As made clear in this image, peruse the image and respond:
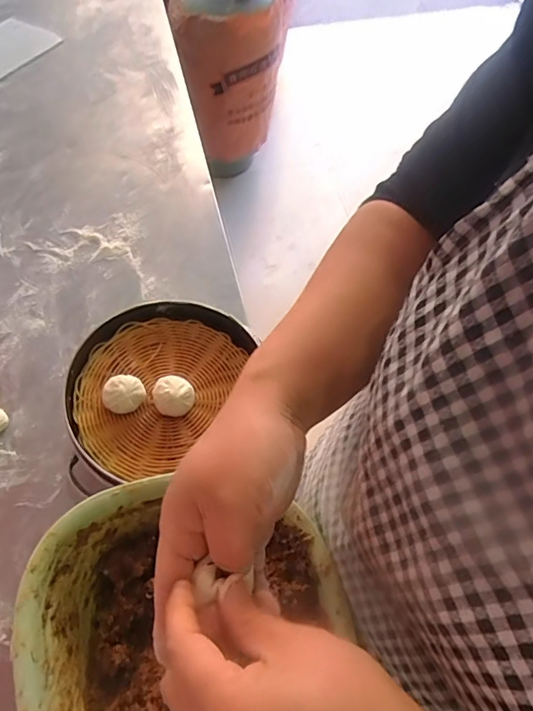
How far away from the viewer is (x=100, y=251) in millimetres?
589

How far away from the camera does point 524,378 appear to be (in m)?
0.190

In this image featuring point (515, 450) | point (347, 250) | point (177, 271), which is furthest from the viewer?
point (177, 271)

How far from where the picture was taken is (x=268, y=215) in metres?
1.676

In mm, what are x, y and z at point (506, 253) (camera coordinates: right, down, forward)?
(86, -35, 195)

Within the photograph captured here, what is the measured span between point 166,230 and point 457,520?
1.657 ft

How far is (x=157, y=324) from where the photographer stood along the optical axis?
484mm

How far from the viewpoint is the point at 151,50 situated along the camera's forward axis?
0.770 metres

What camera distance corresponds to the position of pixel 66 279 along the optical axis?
56.4 cm

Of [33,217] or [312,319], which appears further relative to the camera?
[33,217]

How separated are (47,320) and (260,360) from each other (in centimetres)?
35.3

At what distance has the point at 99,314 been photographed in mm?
549

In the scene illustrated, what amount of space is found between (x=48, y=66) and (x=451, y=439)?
2.701ft

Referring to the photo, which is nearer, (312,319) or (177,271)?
(312,319)

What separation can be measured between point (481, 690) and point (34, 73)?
2.939ft

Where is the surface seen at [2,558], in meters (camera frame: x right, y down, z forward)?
(-0.248, 0.190, 0.409)

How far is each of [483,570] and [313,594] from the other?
198 mm

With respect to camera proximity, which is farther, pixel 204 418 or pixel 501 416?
pixel 204 418

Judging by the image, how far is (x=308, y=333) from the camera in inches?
11.70

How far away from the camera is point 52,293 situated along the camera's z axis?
0.554 meters

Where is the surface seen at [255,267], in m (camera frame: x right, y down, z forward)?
(-0.043, -0.263, 1.551)

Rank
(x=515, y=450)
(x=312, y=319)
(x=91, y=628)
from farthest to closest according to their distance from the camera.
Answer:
(x=91, y=628) → (x=312, y=319) → (x=515, y=450)

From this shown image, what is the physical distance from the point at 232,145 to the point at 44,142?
92.3 centimetres
